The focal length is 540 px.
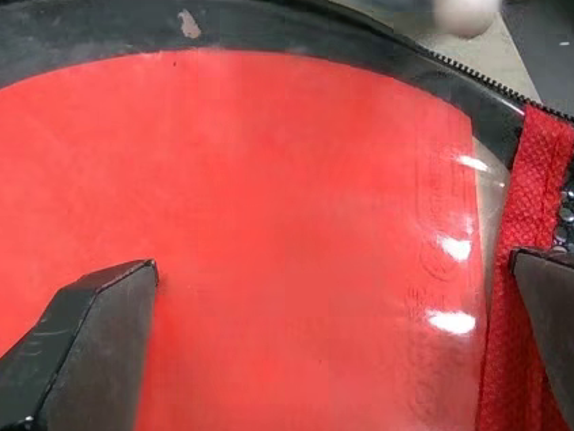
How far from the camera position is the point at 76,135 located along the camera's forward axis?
0.122m

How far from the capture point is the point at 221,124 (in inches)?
4.90

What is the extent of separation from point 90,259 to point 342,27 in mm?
79

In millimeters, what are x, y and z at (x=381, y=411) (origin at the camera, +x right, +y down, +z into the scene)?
(18, 37, 102)

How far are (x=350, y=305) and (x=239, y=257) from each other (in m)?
0.025

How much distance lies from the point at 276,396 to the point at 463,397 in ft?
0.114

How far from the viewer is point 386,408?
0.335ft

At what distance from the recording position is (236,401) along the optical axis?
98 mm

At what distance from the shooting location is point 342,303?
108 mm

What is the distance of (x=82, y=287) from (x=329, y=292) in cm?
4.9

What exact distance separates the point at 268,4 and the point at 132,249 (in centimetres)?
6.8

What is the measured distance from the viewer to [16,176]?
11.7 centimetres

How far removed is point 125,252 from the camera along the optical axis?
0.111 meters

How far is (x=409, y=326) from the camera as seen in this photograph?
0.105 metres

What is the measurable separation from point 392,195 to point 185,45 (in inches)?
2.47

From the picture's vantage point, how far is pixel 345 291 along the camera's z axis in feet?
0.356

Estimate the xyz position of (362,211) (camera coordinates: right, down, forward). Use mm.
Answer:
(16, -1, 115)

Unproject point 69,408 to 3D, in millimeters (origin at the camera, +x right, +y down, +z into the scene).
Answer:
(-26, 23, 65)
